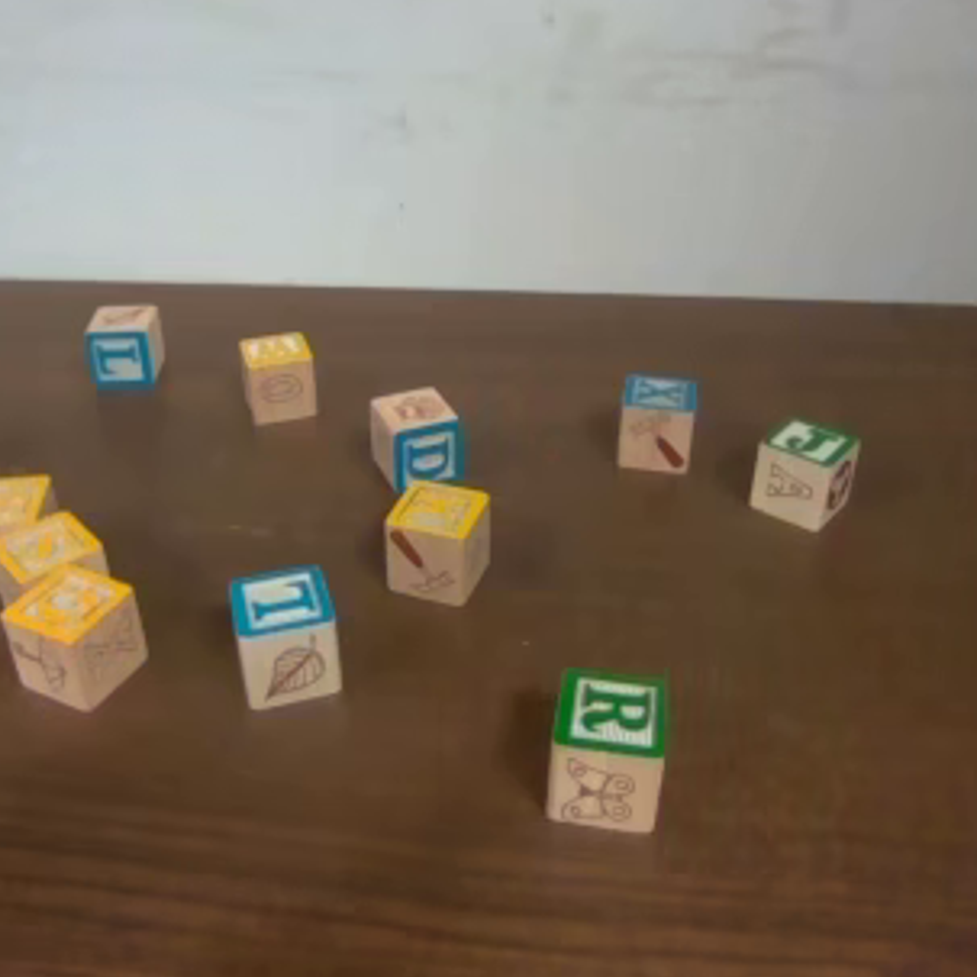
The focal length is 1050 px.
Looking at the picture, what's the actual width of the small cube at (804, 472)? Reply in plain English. Roughly 36 millimeters.
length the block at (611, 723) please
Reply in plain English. Around 41 millimeters, longest side.
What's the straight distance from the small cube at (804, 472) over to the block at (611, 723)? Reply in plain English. They're about 165 millimeters apart.
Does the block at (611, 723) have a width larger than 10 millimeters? yep
